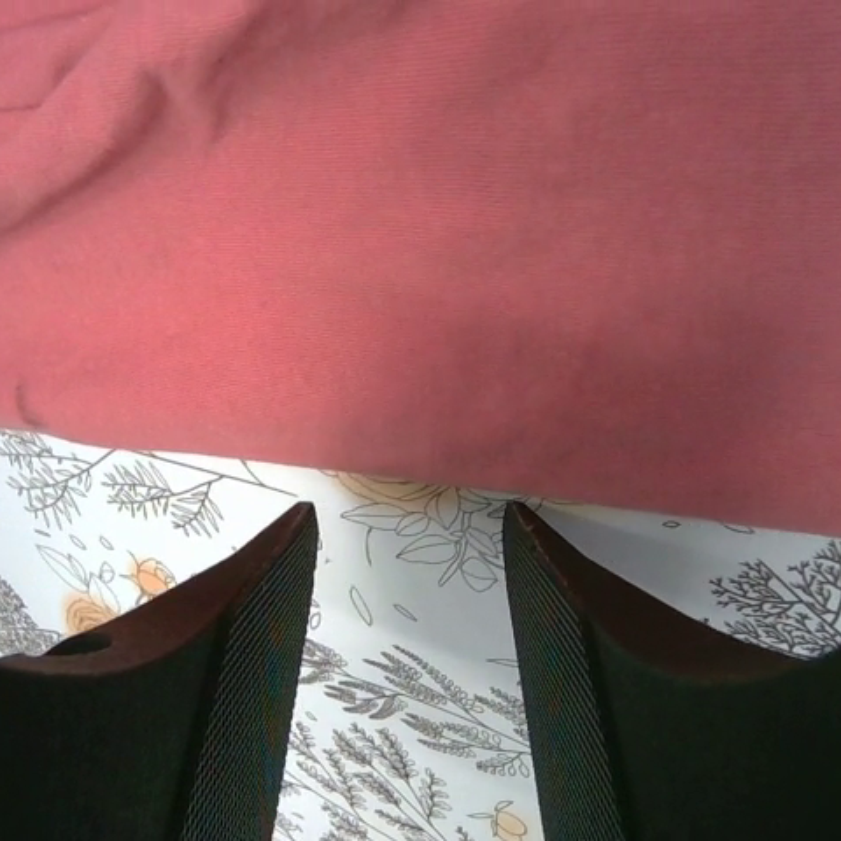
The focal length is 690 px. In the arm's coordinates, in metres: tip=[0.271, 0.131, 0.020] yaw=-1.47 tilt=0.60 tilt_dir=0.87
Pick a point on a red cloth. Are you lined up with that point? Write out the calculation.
Red cloth: at (619, 253)
Where the gripper would land if it went straight down: (431, 492)
Error right in the picture ≈ 0.036 m
Error up in the picture ≈ 0.059 m
Picture right, in the arm's axes = (cos(yaw), sin(yaw)) = (cos(-1.47), sin(-1.47)) = (0.101, -0.995)
Picture up, in the arm's axes = (-sin(yaw), cos(yaw)) = (0.995, 0.101)
Move = error right * picture right + error up * picture up = 0.036 * (0.101, -0.995) + 0.059 * (0.995, 0.101) = (0.062, -0.030) m
New position = tip + move = (0.271, 0.131) + (0.062, -0.030) = (0.333, 0.101) m
Distance to move = sqrt(0.062^2 + (-0.030)^2) = 0.069 m
Lined up (within 0.02 m)? 0.069 >= 0.02, so no
